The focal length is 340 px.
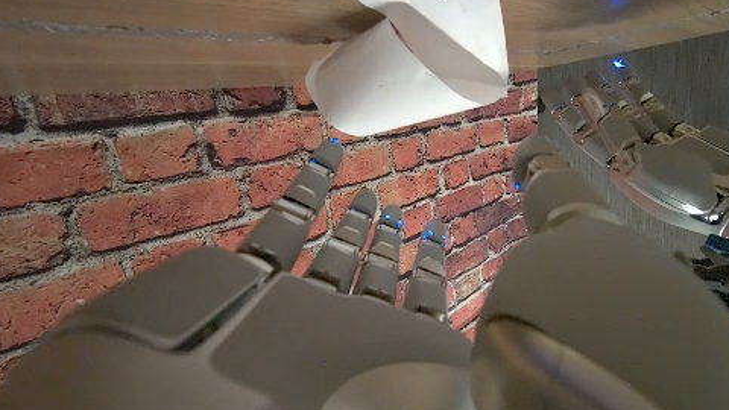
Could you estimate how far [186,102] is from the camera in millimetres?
494

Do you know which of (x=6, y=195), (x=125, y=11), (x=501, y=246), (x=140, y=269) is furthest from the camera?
(x=501, y=246)

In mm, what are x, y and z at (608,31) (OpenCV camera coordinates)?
(420, -276, 541)

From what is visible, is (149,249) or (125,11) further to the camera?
(149,249)

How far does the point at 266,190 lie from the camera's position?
0.56 metres

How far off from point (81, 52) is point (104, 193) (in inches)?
9.00

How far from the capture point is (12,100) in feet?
1.33

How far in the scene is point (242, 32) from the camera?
0.897ft

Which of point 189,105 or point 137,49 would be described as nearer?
point 137,49

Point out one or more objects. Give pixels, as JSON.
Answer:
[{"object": "paper", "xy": [403, 25]}]

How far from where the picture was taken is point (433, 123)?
2.500ft

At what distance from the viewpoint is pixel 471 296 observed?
888 mm

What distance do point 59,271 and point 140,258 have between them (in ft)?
0.24

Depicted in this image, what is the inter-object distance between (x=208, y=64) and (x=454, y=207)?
2.015 ft

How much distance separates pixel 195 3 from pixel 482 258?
0.85 metres

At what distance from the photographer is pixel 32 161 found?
418 millimetres

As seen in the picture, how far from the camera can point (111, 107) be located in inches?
17.76

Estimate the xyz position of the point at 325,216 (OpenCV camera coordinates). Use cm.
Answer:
(-6.5, 2.0, 62.0)
